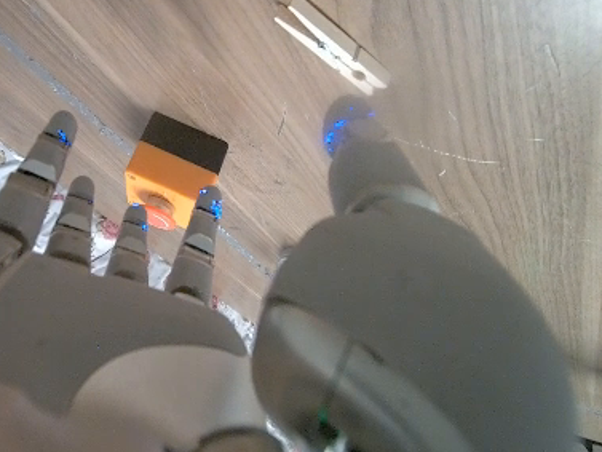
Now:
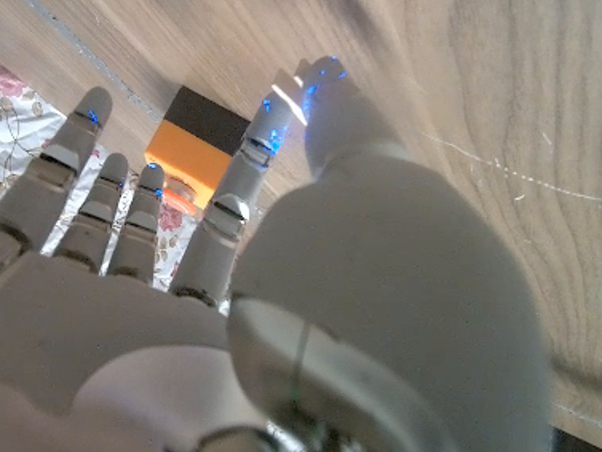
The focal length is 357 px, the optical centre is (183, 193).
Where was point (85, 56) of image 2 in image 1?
[58, 94]
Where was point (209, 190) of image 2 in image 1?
[191, 201]
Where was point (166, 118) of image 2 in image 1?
[142, 140]
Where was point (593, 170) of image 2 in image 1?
[487, 137]
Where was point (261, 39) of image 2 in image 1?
[226, 58]
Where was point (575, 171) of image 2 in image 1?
[476, 140]
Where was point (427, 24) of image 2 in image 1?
[355, 32]
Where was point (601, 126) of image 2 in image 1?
[485, 99]
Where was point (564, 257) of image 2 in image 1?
[483, 223]
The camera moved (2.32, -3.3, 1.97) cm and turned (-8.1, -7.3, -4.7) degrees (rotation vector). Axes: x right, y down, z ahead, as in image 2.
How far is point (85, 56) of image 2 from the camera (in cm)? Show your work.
Match in image 1: (58, 94)
Lens distortion: small, but non-square pixels can throw off triangulation
Depth ≈ 34.8 cm
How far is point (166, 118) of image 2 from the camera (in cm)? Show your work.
Match in image 1: (142, 140)
Lens distortion: small, but non-square pixels can throw off triangulation
Depth ≈ 28.7 cm
